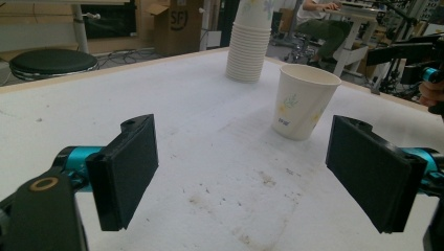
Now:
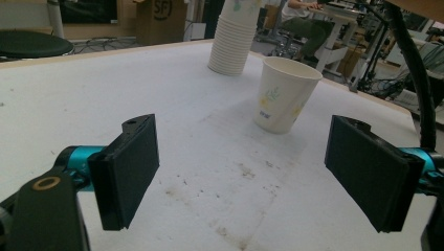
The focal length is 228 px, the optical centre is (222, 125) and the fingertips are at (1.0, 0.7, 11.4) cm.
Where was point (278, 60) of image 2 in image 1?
[294, 67]
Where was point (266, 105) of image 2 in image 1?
[284, 112]
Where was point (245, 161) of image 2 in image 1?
[265, 169]
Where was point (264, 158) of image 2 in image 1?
[284, 165]
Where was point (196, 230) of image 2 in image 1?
[220, 238]
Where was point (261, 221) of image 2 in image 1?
[283, 229]
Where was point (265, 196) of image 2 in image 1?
[287, 203]
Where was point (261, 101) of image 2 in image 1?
[279, 109]
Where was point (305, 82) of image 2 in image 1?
[323, 88]
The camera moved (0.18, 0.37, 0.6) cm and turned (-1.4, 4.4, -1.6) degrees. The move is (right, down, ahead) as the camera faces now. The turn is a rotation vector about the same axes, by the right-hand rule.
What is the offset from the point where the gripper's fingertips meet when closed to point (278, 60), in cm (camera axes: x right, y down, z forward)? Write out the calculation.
In image 1: (294, 67)
Lens distortion: small
Without the rotation = (294, 67) rotated by (1.4, -4.4, 1.6) degrees = (277, 64)
Shift in y = 64 - 60 = 4 px, too small to triangulate
Depth by eye ~ 29.6 cm
Right of the camera = (x - centre x) * depth / focal length = (278 - 222) * 29.6 / 228 = 7.3 cm
Down from the camera = (y - centre y) * depth / focal length = (60 - 125) * 29.6 / 228 = -8.4 cm
From the fingertips = (right, down, depth) - fingertips = (7.3, -8.4, 29.6) - (1.0, 0.7, 11.4) = (6.3, -9.1, 18.2) cm
Between the fingers? no
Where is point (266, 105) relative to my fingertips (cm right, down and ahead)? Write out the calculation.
In image 1: (284, 112)
Lens distortion: small
Without the rotation = (284, 112) rotated by (1.4, -4.4, 1.6) degrees = (266, 108)
Shift in y = 108 - 105 = 3 px, too small to triangulate
Depth by eye ~ 27.8 cm
Right of the camera = (x - centre x) * depth / focal length = (266 - 222) * 27.8 / 228 = 5.4 cm
Down from the camera = (y - centre y) * depth / focal length = (105 - 125) * 27.8 / 228 = -2.4 cm
From the fingertips = (right, down, depth) - fingertips = (5.4, -2.4, 27.8) - (1.0, 0.7, 11.4) = (4.4, -3.1, 16.4) cm
Between the fingers? no
